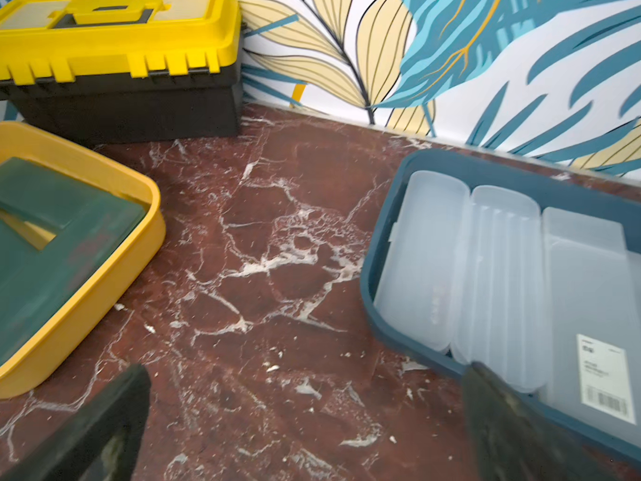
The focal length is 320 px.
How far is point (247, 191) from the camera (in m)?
0.476
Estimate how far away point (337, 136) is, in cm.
55.0
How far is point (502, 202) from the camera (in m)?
0.384
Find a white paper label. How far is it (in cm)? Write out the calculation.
Pixel: (604, 379)
Edge pixels: (580, 383), (628, 376)
Size in pixels = sqrt((628 - 580)**2 + (383 - 376)**2) = 49 px
Physical size ~ 3.8 cm
Distance from the camera = focal length * physical size / size in pixels = 320 * 3.8 / 49 = 24.8 cm
